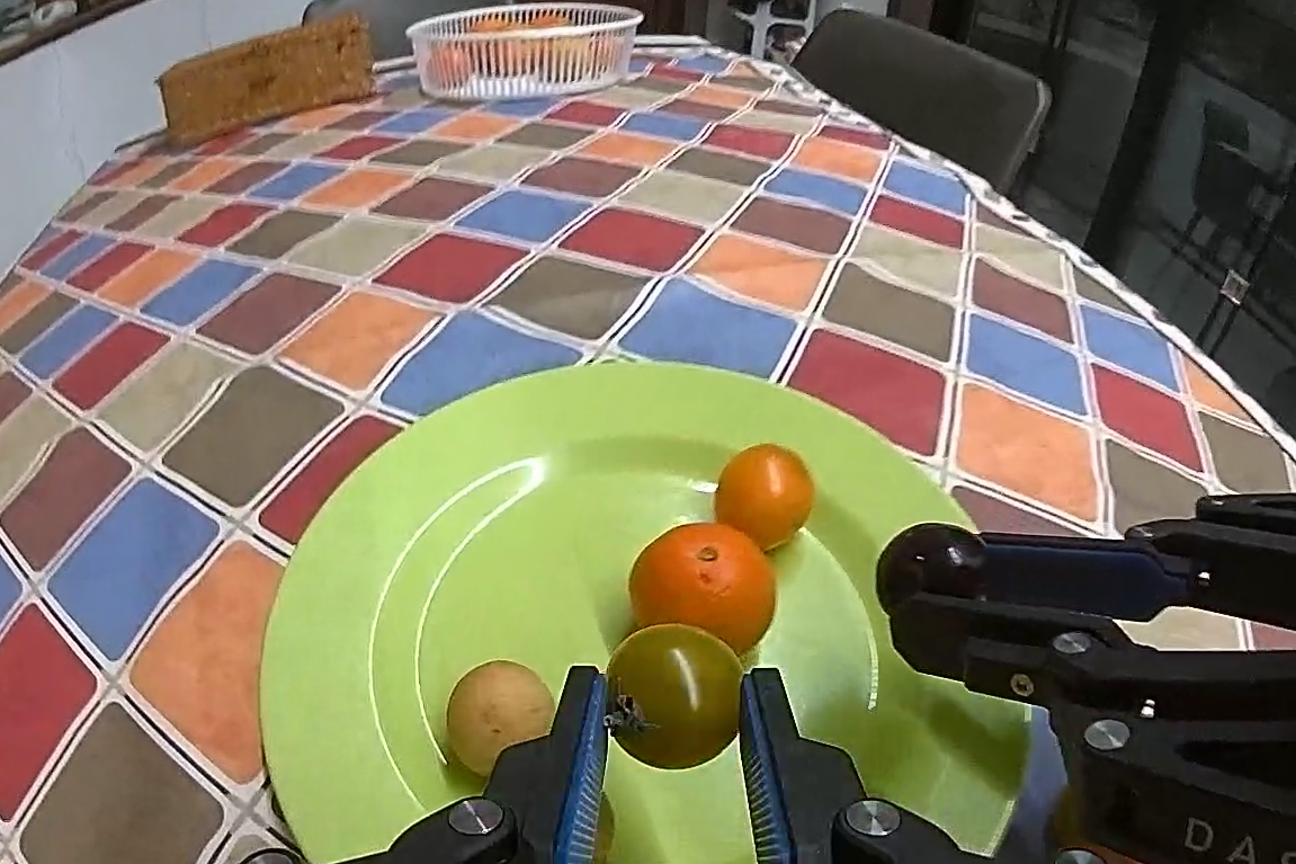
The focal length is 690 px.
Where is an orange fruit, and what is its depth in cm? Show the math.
Position in the image: (708, 578)
Opposite edges: (634, 565), (775, 600)
Size in the image = sqrt((775 - 634)^2 + (600 - 565)^2) = 145 px
Real size ≈ 3.9 cm
Distance from the camera = focal length * real size / size in the image = 690 * 3.9 / 145 = 18.6 cm
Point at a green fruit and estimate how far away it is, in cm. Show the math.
Position in the image: (677, 679)
Opposite edges: (675, 624), (675, 768)
Size in the image = 768 - 624 = 144 px
Real size ≈ 2.6 cm
Distance from the camera = focal length * real size / size in the image = 690 * 2.6 / 144 = 12.5 cm
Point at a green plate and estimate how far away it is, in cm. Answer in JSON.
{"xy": [495, 532], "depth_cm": 21.7}
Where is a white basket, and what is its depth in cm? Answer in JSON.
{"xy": [520, 59], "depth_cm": 58.7}
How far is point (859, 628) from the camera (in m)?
0.203
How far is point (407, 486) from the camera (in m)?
0.212
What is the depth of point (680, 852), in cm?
15.6
